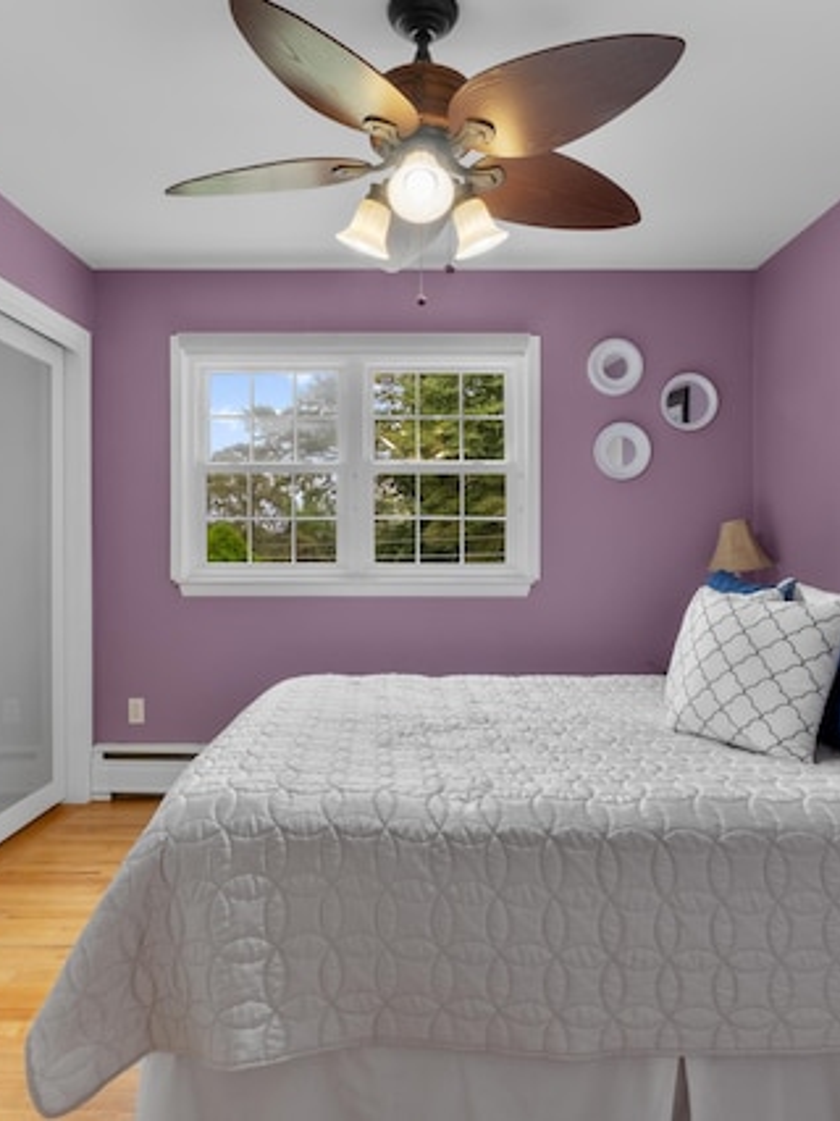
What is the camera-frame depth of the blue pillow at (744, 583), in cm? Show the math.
Edges: (705, 580), (794, 591)
Physical size across the view ≈ 28.5 cm
Apparent size = √((794 - 705)² + (591 - 580)²) = 90 px
Focal length ≈ 890 px
Depth = focal length · physical size / apparent size = 890 · 28.5 / 90 = 281.8 cm
